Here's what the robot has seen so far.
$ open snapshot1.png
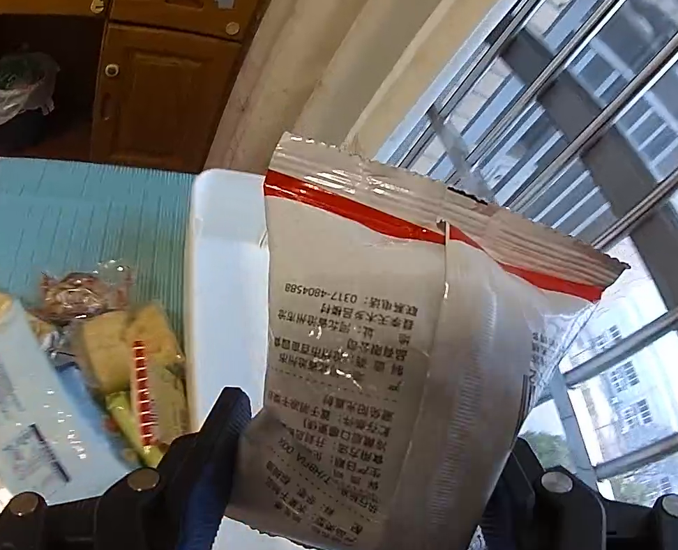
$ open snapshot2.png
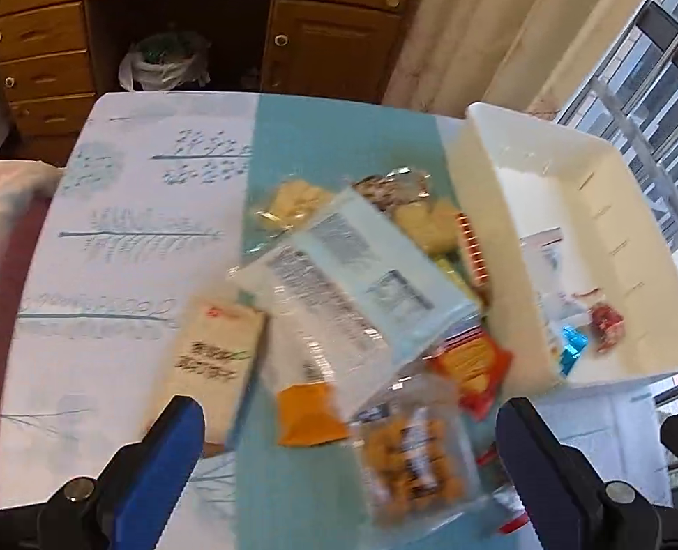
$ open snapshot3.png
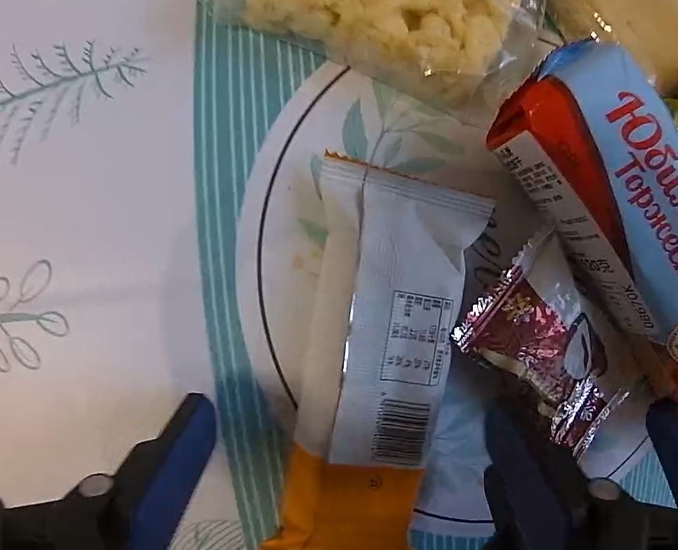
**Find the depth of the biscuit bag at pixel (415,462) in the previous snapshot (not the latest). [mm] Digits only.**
277

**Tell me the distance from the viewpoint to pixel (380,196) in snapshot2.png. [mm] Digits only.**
408

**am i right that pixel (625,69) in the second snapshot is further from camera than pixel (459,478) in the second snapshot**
Yes.

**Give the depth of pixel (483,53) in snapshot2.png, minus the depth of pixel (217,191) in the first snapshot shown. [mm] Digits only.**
247

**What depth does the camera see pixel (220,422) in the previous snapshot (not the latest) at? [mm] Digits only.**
288

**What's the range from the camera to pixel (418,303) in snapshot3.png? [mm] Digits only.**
116

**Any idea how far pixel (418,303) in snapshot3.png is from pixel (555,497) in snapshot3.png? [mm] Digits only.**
63

